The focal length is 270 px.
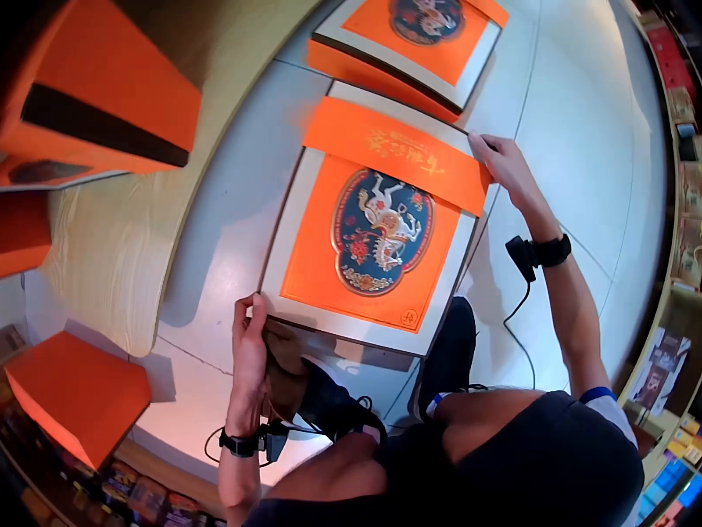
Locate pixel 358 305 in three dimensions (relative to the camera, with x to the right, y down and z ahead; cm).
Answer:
(1.0, 5.8, 36.8)

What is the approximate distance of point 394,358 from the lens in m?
0.50

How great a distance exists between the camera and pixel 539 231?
0.31 m

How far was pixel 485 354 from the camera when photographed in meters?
0.54

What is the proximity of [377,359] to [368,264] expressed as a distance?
229 millimetres

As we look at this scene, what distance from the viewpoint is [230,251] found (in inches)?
17.15

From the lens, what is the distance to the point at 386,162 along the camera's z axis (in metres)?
0.34

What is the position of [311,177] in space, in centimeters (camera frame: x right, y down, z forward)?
(-5.1, -11.1, 33.6)

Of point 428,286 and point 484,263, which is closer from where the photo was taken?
point 428,286

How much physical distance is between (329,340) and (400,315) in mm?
166

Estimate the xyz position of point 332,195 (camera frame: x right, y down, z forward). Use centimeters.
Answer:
(-2.4, -8.8, 34.1)

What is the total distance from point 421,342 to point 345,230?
0.20 metres

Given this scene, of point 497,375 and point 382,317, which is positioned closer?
point 382,317

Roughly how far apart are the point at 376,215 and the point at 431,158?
11.3cm

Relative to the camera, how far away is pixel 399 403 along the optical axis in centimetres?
52.4

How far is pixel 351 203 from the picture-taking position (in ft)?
1.13

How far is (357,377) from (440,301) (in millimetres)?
238

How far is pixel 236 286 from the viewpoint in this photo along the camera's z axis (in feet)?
1.44

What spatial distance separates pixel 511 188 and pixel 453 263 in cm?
14.0

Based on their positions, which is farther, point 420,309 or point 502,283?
point 502,283

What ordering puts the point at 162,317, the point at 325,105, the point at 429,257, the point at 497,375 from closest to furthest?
1. the point at 325,105
2. the point at 429,257
3. the point at 162,317
4. the point at 497,375

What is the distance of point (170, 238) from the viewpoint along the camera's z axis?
31.6cm

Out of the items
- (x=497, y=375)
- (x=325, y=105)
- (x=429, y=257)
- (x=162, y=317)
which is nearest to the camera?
(x=325, y=105)
